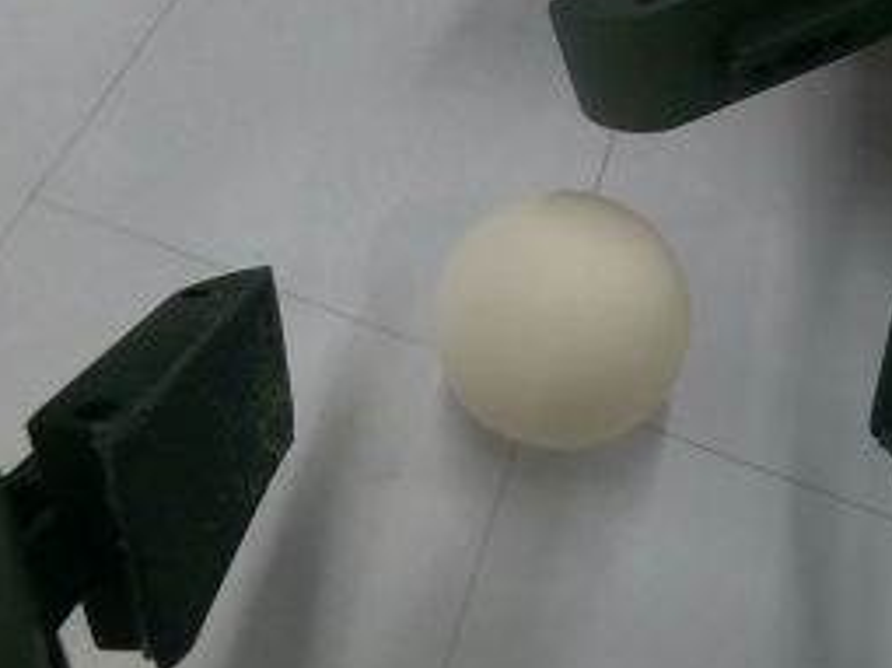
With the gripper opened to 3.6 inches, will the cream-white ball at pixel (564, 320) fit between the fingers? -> Yes.
